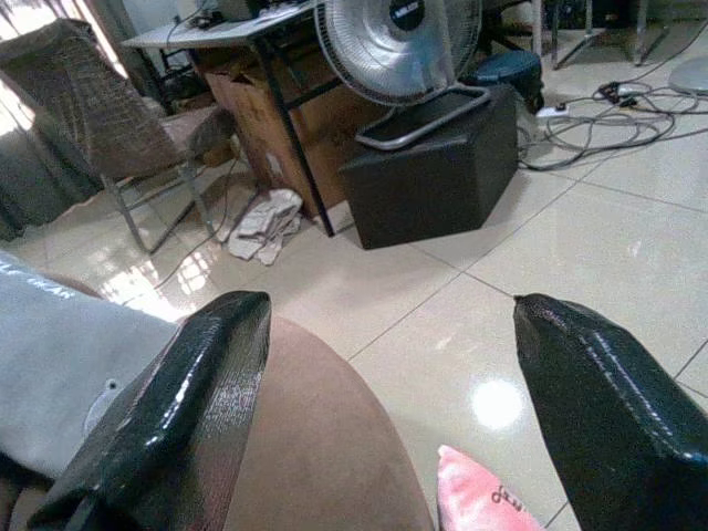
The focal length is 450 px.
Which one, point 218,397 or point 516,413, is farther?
point 516,413

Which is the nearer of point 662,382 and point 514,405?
point 662,382

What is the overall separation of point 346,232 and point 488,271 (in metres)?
0.50

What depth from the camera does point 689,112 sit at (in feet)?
4.73

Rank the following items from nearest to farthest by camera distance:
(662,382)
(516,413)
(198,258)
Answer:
1. (662,382)
2. (516,413)
3. (198,258)

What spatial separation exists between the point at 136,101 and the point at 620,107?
1.58 m

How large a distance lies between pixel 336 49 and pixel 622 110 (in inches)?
42.16

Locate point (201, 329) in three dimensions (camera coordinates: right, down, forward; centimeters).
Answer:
(-2.7, 1.1, 7.8)

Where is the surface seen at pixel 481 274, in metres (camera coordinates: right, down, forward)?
(0.318, 0.022, 1.165)

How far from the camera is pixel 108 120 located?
4.416 ft

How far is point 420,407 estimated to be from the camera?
939 millimetres

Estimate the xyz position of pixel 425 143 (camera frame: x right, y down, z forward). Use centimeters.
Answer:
(17.5, -31.9, 117.4)

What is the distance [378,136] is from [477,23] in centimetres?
37.8

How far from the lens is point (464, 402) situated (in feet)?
3.03

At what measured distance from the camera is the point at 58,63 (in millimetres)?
1195

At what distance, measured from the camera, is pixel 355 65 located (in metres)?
1.12

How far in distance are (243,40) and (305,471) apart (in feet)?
3.43

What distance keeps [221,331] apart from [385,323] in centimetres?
106.6

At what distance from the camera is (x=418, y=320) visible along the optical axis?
1110 mm

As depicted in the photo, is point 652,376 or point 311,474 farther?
point 311,474

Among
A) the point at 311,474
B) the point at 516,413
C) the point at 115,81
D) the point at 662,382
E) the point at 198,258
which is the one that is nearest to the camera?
the point at 662,382

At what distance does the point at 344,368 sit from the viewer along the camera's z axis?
650 millimetres

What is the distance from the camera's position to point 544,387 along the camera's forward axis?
89mm
